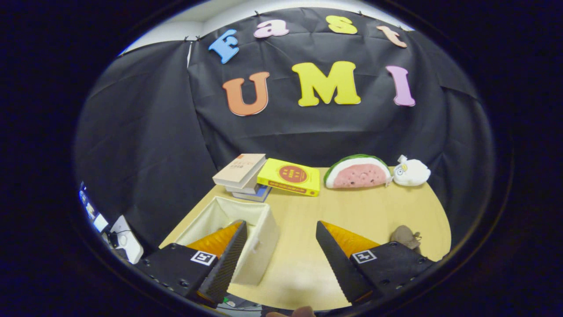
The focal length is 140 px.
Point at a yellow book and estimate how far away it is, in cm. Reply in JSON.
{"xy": [290, 177], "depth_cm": 61.3}
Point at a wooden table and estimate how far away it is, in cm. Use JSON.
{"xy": [352, 211], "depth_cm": 45.6}
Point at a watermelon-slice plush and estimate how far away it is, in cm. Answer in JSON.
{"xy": [358, 172], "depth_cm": 52.5}
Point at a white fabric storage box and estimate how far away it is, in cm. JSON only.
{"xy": [259, 240], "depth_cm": 26.9}
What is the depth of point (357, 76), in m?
0.578
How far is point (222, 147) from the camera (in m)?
1.033
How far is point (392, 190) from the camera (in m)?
0.491
